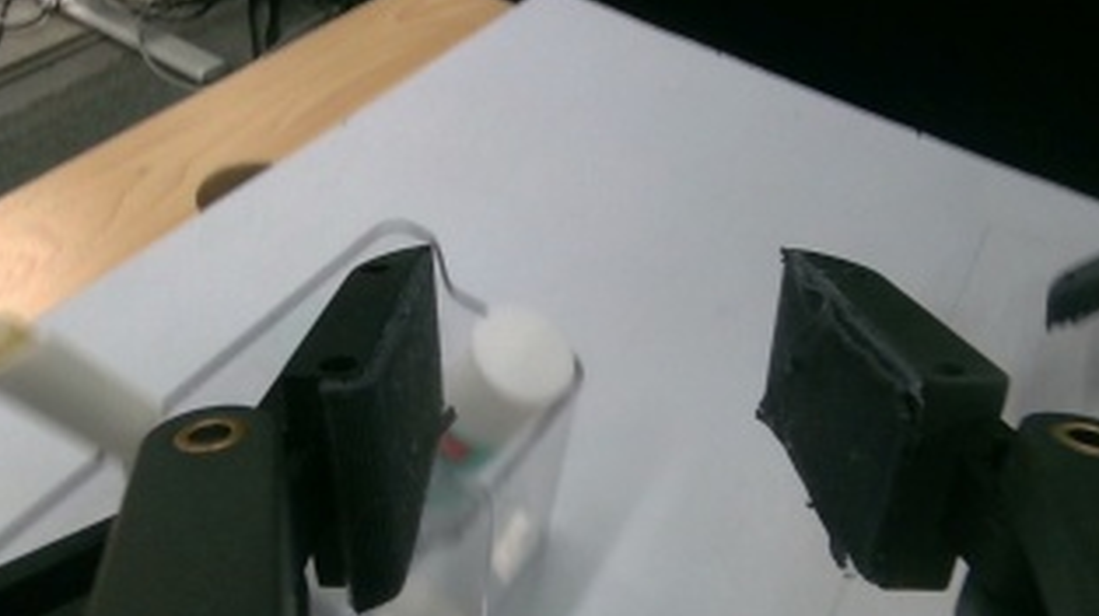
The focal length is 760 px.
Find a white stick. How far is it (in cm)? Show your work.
Location: (61, 383)
Edges: (41, 418), (81, 352)
Size in the image = √((81 − 41)² + (418 − 352)²) = 77 px
Physical size ≈ 1.2 cm
Depth = focal length × physical size ÷ size in the image = 760 × 1.2 ÷ 77 = 11.8 cm
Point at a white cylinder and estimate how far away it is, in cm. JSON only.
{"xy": [516, 362], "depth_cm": 19.8}
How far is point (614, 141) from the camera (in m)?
0.396
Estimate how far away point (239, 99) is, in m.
0.419
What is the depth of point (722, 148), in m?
0.401
